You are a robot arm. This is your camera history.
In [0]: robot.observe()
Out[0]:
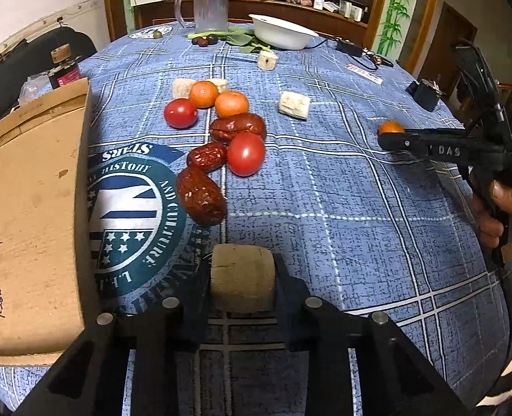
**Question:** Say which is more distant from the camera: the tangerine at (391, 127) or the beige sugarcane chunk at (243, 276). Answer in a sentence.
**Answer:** When the tangerine at (391, 127) and the beige sugarcane chunk at (243, 276) are compared by camera distance, the farther is the tangerine.

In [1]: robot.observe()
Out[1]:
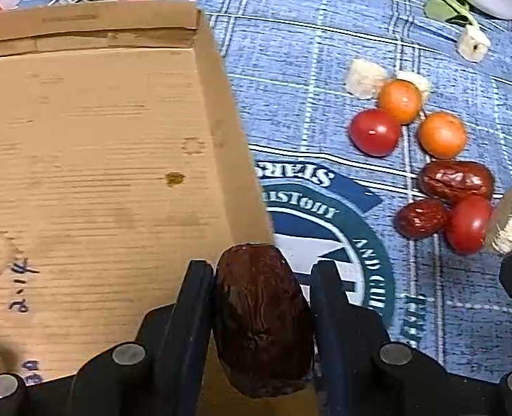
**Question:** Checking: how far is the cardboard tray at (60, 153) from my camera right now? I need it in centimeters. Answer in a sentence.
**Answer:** The cardboard tray at (60, 153) sits 22.7cm from the camera.

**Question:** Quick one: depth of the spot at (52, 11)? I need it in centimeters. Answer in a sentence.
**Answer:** Seen from the camera, the spot at (52, 11) lies at a depth of 26.6cm.

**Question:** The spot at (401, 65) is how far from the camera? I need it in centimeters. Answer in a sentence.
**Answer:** Seen from the camera, the spot at (401, 65) lies at a depth of 32.5cm.

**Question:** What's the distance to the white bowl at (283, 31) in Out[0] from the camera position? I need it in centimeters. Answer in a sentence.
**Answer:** The camera's distance to the white bowl at (283, 31) in Out[0] comes out to 31.9cm.

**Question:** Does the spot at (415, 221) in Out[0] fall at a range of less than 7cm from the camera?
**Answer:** No.

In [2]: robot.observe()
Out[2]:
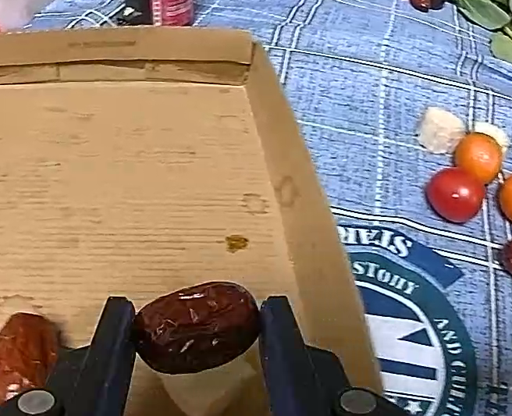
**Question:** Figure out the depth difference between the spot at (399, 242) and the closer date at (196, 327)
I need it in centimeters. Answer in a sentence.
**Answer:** The range offset of the spot at (399, 242) beyond the date at (196, 327) is 13.0cm.

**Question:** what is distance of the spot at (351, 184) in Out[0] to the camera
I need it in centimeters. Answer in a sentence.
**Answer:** The distance between the lens and the spot at (351, 184) in Out[0] is 17.9cm.

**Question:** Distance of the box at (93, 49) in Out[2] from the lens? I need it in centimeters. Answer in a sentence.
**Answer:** The box at (93, 49) in Out[2] sits 28.2cm from the camera.

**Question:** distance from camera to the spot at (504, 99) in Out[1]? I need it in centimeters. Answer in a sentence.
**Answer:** Looking through the camera, the spot at (504, 99) in Out[1] is about 30.3cm away.

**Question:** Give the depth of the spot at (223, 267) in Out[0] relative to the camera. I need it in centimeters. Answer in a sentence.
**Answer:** Along the camera's viewing axis, the spot at (223, 267) in Out[0] is 9.8cm out.

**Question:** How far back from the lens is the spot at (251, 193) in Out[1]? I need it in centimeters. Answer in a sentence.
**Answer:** Seen from the camera, the spot at (251, 193) in Out[1] lies at a depth of 19.7cm.

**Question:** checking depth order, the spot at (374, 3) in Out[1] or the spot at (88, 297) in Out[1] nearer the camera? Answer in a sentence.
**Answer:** When the spot at (374, 3) in Out[1] and the spot at (88, 297) in Out[1] are compared by distance to the camera, the closer is the spot at (88, 297) in Out[1].

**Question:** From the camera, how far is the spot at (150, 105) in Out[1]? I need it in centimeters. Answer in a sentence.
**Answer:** In camera coordinates, the spot at (150, 105) in Out[1] has a depth of 26.5cm.

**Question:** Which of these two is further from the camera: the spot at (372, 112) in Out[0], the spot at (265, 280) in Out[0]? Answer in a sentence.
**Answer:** Seen from the camera, of the spot at (372, 112) in Out[0] and the spot at (265, 280) in Out[0] the further one is the spot at (372, 112) in Out[0].

